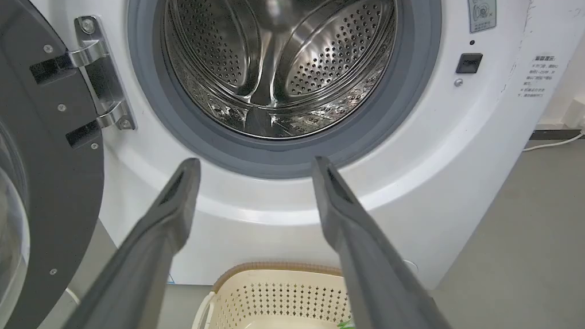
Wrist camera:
As far as I can tell, the point at [468, 281] is 64.5 centimetres from the camera.
From the viewpoint of this photo, the point at [182, 268] is 53.9 centimetres away.
From the lens, the point at [0, 239] is about 23.6 centimetres away.
The camera sees the point at [529, 105] at a depth of 33.1 centimetres.
